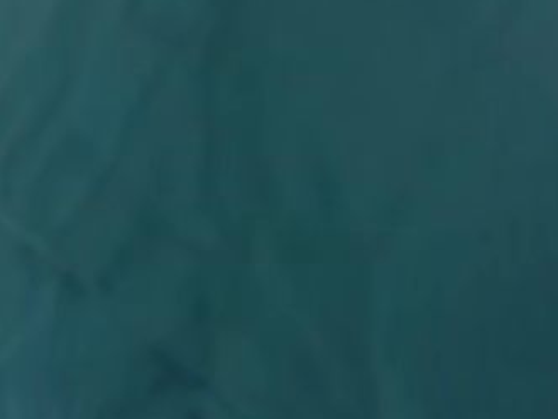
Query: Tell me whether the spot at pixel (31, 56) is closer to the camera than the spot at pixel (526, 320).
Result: no
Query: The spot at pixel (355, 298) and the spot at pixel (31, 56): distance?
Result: About 12.8 centimeters.
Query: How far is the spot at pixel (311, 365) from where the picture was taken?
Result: It's about 23.9 centimeters away.
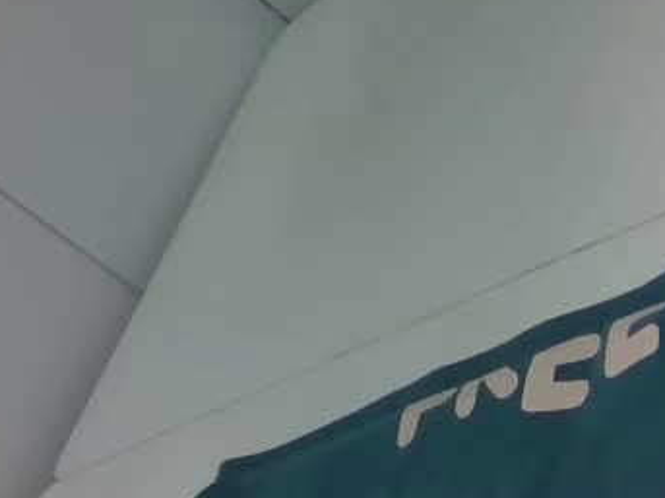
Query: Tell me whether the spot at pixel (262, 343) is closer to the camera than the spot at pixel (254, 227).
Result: yes
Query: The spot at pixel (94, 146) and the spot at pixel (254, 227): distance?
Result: About 26.4 centimeters.
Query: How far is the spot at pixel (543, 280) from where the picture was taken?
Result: It's about 54.2 centimeters away.
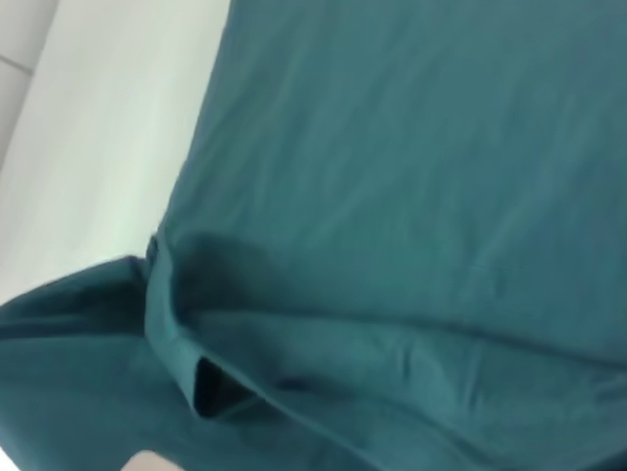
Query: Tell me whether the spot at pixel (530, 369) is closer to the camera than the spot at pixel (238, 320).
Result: yes
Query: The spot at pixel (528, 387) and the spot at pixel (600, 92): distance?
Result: About 12.8 centimeters.
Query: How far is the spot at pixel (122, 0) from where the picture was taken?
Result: It's about 76.6 centimeters away.
